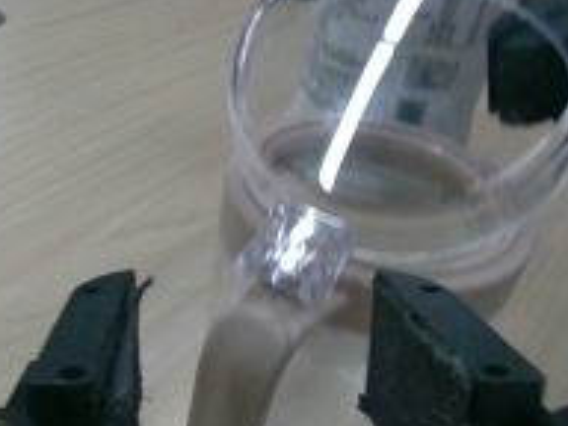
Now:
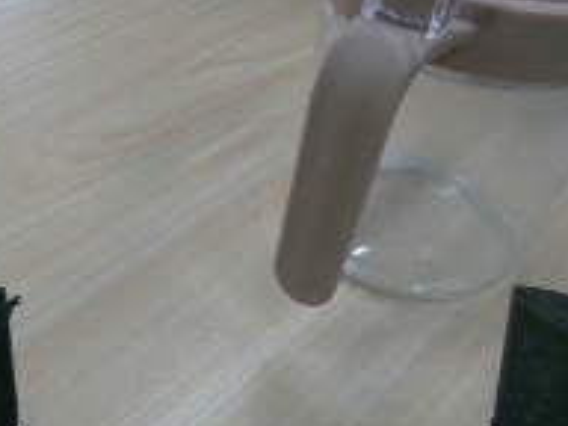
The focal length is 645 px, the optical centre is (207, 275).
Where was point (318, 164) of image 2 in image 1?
[208, 422]
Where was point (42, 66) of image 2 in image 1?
out of view
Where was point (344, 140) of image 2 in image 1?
[231, 407]
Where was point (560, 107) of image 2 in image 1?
hidden
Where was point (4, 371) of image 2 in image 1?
on the gripper
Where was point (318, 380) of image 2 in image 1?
out of view
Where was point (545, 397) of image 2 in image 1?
on the gripper
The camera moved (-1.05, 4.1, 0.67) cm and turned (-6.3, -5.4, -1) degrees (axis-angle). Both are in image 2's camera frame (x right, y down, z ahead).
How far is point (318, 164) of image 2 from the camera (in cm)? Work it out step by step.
Same point in image 1: (208, 422)
Lens distortion: small
Without the rotation = (208, 422) rotated by (6.3, 5.4, 1) degrees = (267, 350)
Disparity in y = 350 - 164 = 186 px
Pixels from centre = 350 - 275 = 75 px
Depth = (focal length × move down - pixels from centre × move ahead) / disparity = (645 × 4.1 - 75 × 0.67) / 186 = (2644.5 - 50.25) / 186 = 2594.25 / 186 = 13.9 cm
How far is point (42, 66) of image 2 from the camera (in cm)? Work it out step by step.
Same point in image 1: out of view, so can't triangulate
Depth ≈ 27.7 cm
